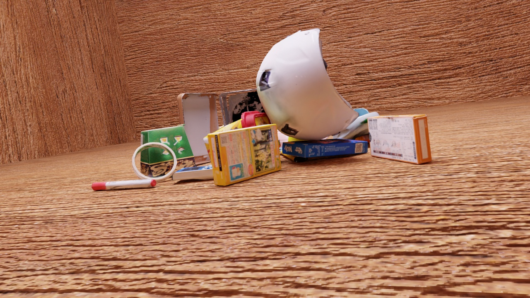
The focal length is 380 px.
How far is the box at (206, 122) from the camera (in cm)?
99.5
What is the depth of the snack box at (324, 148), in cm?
77.8
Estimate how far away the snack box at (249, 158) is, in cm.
65.9
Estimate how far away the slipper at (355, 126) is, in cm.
96.5
